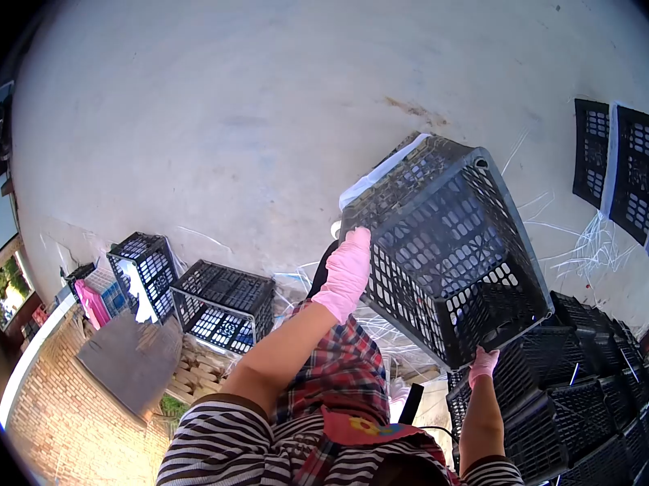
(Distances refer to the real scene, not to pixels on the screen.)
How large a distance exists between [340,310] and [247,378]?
0.554ft

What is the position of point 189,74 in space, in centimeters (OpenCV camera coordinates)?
(-61.7, -74.7, 79.5)

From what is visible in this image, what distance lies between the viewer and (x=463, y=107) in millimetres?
728

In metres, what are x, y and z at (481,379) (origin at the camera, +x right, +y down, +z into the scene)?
(0.340, 0.301, 0.405)

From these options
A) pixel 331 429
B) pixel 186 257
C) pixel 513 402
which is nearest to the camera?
pixel 331 429

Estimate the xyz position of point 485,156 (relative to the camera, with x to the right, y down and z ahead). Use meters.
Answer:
(0.237, -0.134, 0.299)

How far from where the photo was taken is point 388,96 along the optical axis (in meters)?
0.75

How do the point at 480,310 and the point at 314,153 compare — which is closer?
the point at 480,310

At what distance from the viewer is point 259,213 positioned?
42.45 inches

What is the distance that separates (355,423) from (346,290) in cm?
19.8

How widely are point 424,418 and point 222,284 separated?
1.59 metres

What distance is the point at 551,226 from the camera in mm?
796

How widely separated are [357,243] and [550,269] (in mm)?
1250

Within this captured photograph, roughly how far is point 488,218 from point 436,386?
1.42 meters

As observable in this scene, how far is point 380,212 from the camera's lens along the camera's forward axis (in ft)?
2.12

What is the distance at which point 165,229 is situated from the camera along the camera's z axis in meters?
1.26

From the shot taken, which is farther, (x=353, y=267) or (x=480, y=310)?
(x=480, y=310)

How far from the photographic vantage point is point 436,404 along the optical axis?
140.4 centimetres

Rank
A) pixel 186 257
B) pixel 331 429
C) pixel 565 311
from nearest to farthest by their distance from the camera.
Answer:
pixel 331 429, pixel 565 311, pixel 186 257

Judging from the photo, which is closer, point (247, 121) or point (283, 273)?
point (247, 121)

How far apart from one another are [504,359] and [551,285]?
629mm

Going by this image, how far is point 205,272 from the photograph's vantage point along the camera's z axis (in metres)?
1.24

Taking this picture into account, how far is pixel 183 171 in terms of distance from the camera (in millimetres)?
1008
